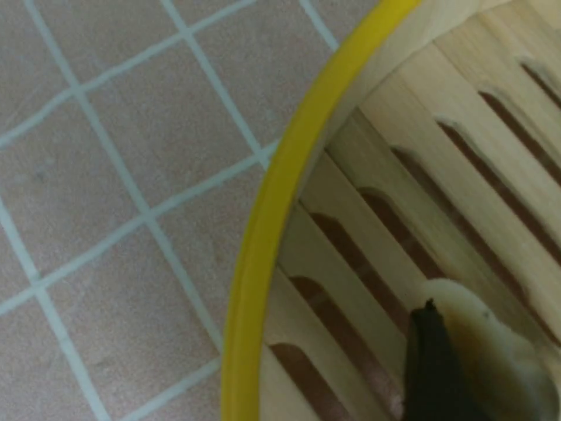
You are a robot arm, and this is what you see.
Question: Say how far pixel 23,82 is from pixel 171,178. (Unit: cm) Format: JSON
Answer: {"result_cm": 6.6}

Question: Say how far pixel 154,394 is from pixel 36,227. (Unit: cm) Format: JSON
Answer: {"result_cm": 6.9}

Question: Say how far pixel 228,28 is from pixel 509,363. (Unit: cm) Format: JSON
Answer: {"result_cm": 14.7}

